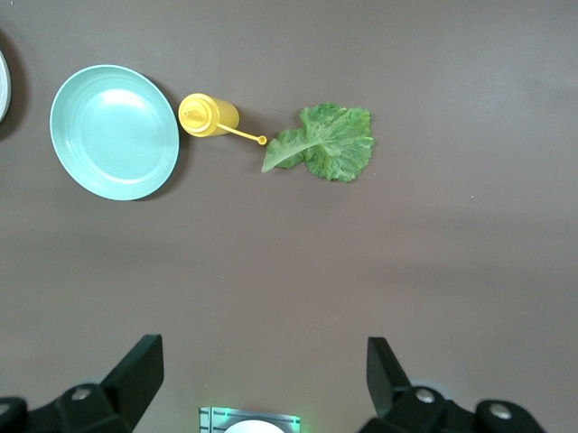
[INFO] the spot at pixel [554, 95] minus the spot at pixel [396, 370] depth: 379 mm
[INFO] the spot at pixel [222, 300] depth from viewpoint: 615 mm
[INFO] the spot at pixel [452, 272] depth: 578 mm
